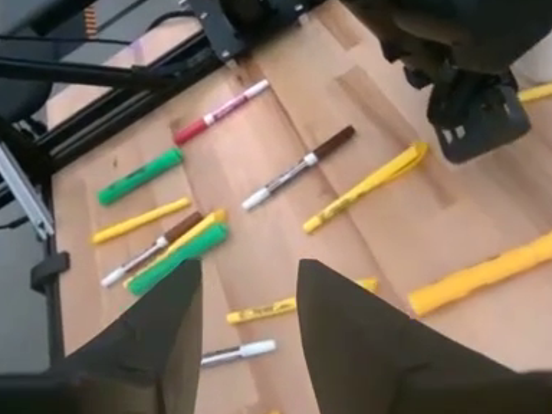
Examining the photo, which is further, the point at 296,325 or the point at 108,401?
the point at 296,325

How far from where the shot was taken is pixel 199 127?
56.8cm

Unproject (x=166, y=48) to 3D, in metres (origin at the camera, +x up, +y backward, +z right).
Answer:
(0.241, -0.684, -0.166)

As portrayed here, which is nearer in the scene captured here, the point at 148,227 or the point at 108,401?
the point at 108,401

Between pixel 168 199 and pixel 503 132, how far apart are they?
34.5 cm

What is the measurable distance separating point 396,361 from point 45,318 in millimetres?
552

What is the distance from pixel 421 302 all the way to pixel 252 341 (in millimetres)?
145

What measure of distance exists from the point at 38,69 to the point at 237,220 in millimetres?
304

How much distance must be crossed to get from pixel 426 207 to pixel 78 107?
1.767ft

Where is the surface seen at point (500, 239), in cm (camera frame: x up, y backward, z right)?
(-2.5, -38.7, 17.2)

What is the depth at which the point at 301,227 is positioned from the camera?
0.453m

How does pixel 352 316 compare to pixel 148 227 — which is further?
pixel 148 227

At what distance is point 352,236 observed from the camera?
0.431 m

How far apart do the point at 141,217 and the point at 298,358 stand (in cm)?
24.6

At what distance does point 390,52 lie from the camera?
352mm

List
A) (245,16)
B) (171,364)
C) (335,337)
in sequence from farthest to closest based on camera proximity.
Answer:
1. (245,16)
2. (335,337)
3. (171,364)

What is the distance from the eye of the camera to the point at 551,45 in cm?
39.7

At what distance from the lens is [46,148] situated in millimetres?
645

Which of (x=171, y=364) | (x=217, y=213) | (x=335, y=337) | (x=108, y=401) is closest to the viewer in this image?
(x=108, y=401)

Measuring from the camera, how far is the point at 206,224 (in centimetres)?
48.3

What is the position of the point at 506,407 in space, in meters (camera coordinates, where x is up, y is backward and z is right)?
(-0.019, -0.048, 0.022)

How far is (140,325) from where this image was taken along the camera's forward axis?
0.068m

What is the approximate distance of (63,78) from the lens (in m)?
0.539
